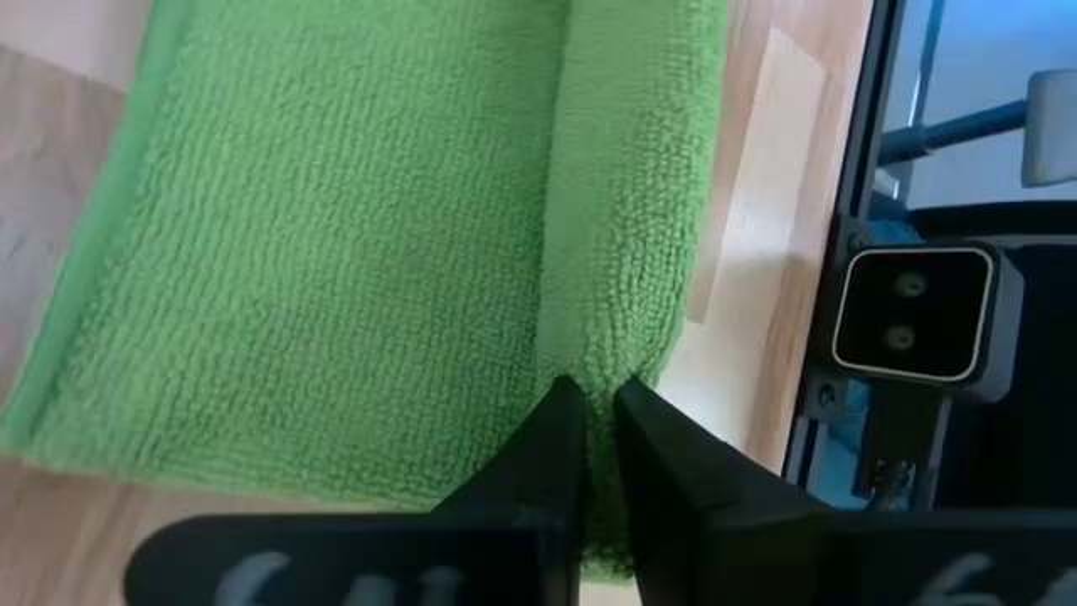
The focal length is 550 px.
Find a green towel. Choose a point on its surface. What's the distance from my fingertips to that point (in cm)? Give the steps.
Where the fingertips would meet: pixel (593, 405), depth ≈ 11.0 cm
Green towel: pixel (581, 361), depth ≈ 10.3 cm
Forward = object depth - fingertip depth = 10.3 - 11.0 = -0.7 cm
Right of the fingertips ≈ -0.3 cm
Down from the fingertips ≈ -0.9 cm
Straight-line distance = √(forward² + right² + down²) = √((-0.7)² + (-0.3)² + (-0.9)²) = 1.2 cm
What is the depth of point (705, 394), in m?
0.174
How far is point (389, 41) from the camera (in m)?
0.118
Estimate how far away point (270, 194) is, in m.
0.107
